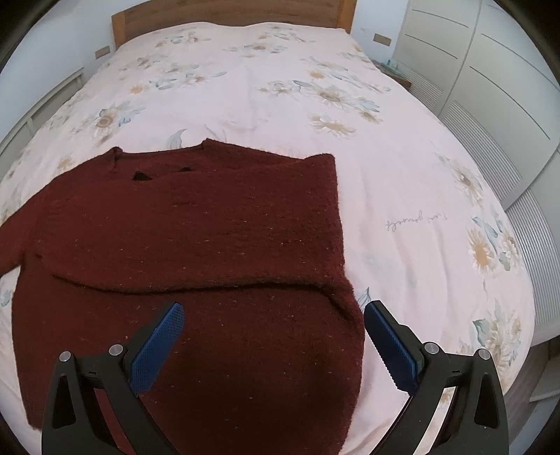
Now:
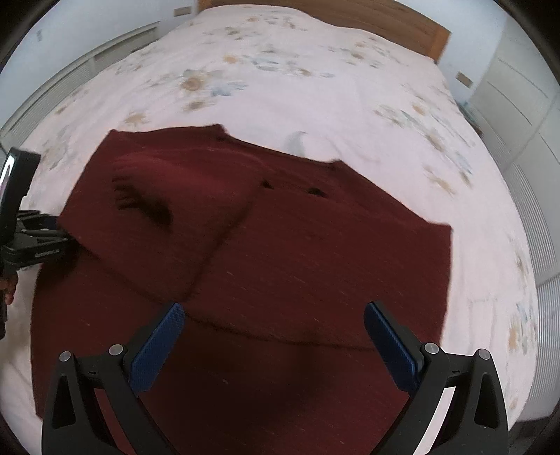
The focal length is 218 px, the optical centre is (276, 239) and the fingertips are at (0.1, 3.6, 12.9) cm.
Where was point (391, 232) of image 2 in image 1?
[256, 178]
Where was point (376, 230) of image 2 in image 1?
[239, 180]
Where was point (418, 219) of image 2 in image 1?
[291, 160]
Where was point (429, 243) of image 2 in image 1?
[303, 175]
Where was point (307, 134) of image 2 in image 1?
[187, 129]
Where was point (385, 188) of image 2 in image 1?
[256, 147]
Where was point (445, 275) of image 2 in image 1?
[329, 199]
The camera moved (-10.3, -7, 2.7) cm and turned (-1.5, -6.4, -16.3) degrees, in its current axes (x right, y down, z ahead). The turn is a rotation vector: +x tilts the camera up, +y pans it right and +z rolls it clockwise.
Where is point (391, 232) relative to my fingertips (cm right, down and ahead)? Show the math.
Match in image 1: (256, 178)
Lens distortion: too large to triangulate
Depth ~ 22.4 cm
Right of the camera ~ 13.2 cm
Down from the camera ~ -0.8 cm
From the fingertips = (right, down, depth) - fingertips = (13.2, -0.8, 22.4) - (0.1, 3.6, 12.9) = (13.1, -4.4, 9.5) cm
Between the fingers? no
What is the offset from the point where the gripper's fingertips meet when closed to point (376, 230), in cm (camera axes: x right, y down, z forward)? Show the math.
Match in image 1: (239, 180)
Lens distortion: too large to triangulate
Depth ~ 22.4 cm
Right of the camera ~ 11.1 cm
Down from the camera ~ -1.1 cm
From the fingertips = (right, down, depth) - fingertips = (11.1, -1.1, 22.4) - (0.1, 3.6, 12.9) = (11.0, -4.7, 9.5) cm
Between the fingers? no
